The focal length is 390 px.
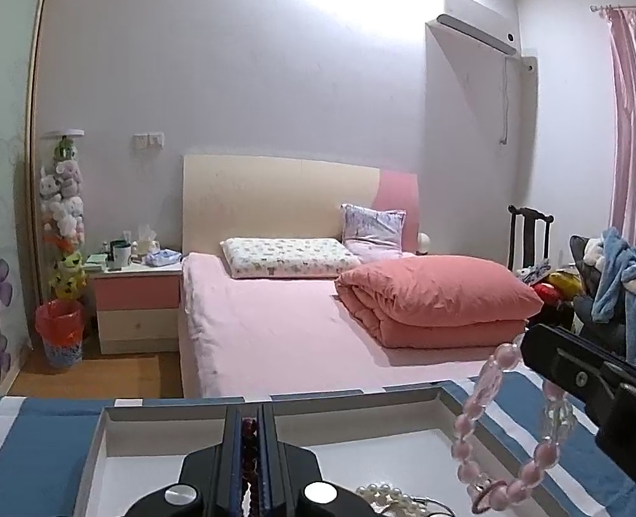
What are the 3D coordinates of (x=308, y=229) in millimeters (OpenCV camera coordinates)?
(-51, -172, 2291)

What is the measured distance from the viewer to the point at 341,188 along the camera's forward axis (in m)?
2.329

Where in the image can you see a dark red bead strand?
(248, 446)

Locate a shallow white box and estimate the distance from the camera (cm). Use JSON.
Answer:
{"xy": [99, 459], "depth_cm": 23.3}

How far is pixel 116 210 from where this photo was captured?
6.403 ft

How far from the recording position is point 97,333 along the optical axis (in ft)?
6.023

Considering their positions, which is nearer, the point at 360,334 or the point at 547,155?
the point at 360,334

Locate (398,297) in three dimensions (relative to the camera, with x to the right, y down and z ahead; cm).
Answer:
(25.8, 11.7, 122.3)

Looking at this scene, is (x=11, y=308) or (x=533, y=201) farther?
(x=533, y=201)

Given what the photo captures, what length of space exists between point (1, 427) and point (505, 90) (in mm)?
3498

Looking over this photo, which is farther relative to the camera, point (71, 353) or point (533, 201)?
point (533, 201)

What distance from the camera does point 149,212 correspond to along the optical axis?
2.026 metres

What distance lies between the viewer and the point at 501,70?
8.897 feet

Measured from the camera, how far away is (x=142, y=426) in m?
0.275

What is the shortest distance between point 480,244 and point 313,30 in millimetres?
1944

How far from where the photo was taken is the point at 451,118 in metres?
2.611

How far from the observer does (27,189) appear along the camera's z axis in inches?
65.51

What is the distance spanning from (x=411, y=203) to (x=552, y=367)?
8.091ft
